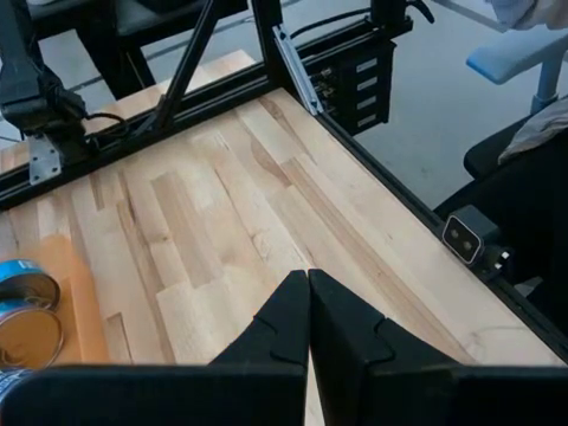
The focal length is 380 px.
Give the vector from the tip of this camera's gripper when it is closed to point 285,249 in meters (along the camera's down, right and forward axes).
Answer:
(0.023, -0.005, 0.353)

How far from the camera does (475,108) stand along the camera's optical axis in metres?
1.807

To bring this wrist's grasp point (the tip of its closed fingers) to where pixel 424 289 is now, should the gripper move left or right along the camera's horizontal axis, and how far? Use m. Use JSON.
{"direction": "right", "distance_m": 0.140}

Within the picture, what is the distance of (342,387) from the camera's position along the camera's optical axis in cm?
7.3

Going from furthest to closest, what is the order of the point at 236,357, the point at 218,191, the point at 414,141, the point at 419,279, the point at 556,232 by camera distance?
the point at 414,141 → the point at 556,232 → the point at 218,191 → the point at 419,279 → the point at 236,357

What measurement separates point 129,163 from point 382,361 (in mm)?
622

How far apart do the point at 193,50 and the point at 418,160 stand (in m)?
1.303

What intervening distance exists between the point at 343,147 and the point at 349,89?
0.238 metres

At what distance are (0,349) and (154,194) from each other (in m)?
0.268

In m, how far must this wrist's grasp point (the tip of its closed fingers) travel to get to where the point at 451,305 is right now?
0.331

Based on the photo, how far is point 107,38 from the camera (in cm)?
81.6

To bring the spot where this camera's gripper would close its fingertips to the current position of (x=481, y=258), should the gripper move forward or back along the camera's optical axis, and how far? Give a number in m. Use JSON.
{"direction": "forward", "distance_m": 0.278}

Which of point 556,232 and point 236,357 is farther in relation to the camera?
point 556,232

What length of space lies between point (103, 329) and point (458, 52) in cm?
227.2

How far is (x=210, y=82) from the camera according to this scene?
710 millimetres

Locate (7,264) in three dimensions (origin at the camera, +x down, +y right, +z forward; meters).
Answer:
(0.057, -0.305, 0.410)

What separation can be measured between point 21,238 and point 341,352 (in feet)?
2.017

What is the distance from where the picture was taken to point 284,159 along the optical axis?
56.5cm

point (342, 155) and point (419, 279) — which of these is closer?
point (419, 279)

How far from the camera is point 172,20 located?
2.708 ft

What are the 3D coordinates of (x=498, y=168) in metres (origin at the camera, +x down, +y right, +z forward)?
(-0.082, 0.397, 0.716)

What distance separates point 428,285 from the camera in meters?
0.407

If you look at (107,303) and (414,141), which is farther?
(414,141)

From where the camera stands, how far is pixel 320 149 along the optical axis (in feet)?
1.857

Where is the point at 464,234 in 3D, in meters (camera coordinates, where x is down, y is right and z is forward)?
(0.022, 0.182, 0.391)

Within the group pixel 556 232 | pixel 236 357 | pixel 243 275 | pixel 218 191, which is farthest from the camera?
pixel 556 232

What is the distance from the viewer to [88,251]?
509 millimetres
